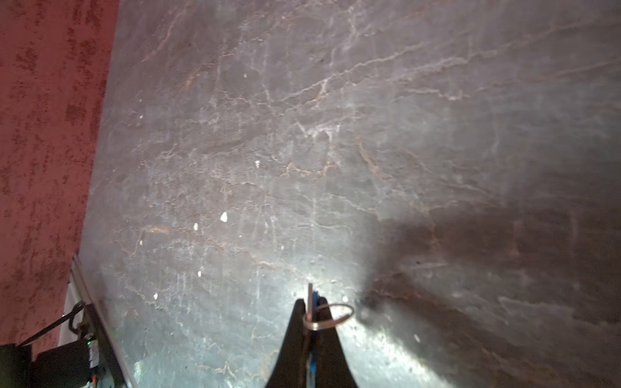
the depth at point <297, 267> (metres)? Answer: 0.147
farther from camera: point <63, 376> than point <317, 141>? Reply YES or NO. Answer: YES.
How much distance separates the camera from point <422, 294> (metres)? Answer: 0.104
